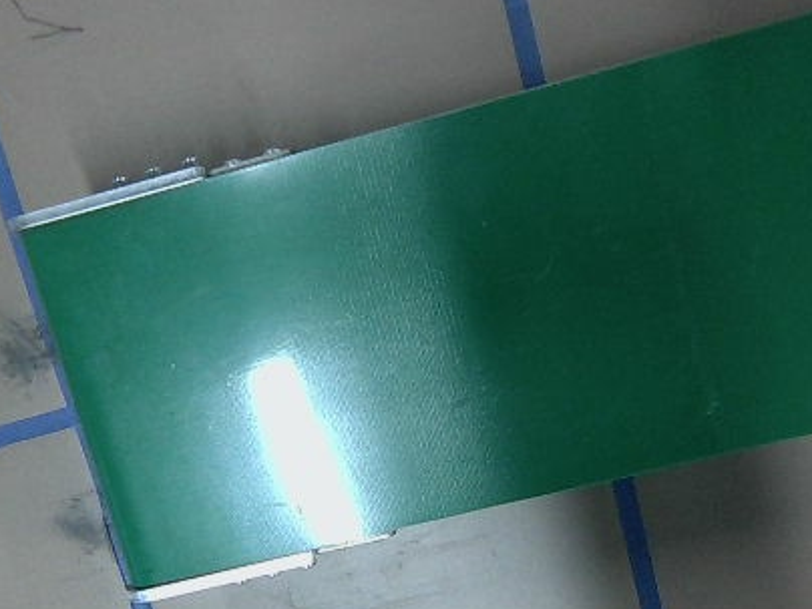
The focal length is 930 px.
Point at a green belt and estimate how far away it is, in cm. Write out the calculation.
Position in the image: (760, 236)
Edges: (532, 91), (632, 472)
Apparent size = √((632 − 532)² + (472 − 91)²) = 394 px
Real size ≈ 14.9 cm
Depth = focal length × real size / apparent size = 930 × 14.9 / 394 = 35.2 cm
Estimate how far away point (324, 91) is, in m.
0.409
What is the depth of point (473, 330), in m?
0.357
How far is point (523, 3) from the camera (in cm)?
39.7
